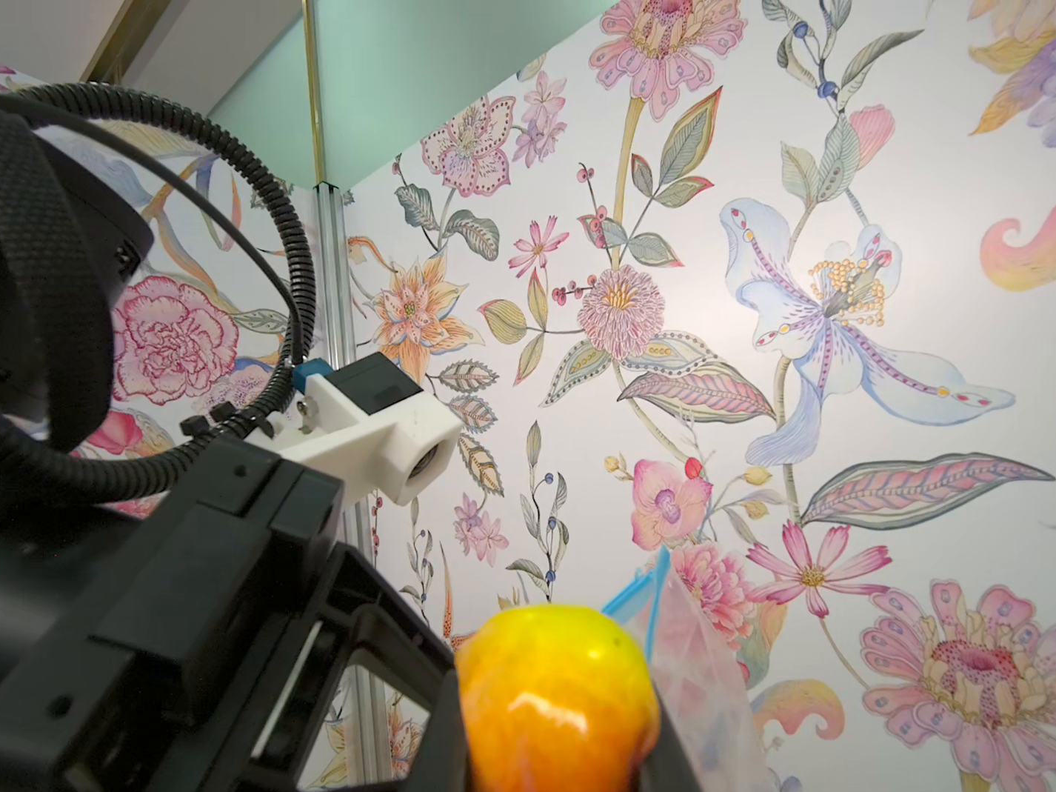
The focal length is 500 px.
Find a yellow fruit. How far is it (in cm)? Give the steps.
Position in the image: (555, 677)
Edges: (469, 747), (652, 747)
Size in the image = 652 - 469 = 183 px
True size ≈ 2.6 cm
Distance = focal length × true size / size in the image = 500 × 2.6 / 183 = 7.1 cm
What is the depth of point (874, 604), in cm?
40.0
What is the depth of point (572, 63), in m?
0.566
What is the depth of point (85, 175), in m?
0.115
